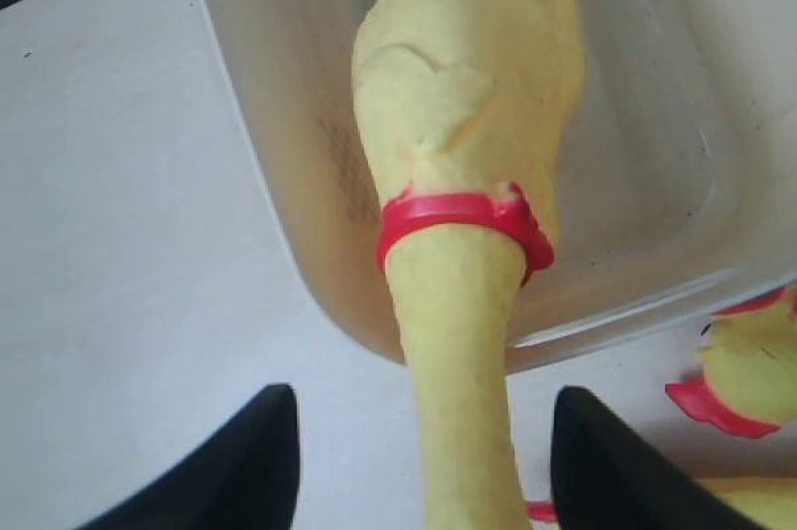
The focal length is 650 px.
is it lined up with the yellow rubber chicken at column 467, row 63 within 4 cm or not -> No
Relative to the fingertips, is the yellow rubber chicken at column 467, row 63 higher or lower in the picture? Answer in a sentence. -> In the picture, the yellow rubber chicken at column 467, row 63 appears higher than the fingertips.
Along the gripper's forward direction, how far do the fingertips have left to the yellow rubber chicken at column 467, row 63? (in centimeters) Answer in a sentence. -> The forward offset of the yellow rubber chicken at column 467, row 63 from the gripper's fingertips along the approach axis is 7.5 cm.
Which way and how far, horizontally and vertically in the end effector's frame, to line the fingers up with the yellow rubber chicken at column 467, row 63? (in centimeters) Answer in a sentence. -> The alignment correction needed for the yellow rubber chicken at column 467, row 63 in the gripper frame is 1.1 cm to the right and 6.0 cm up.
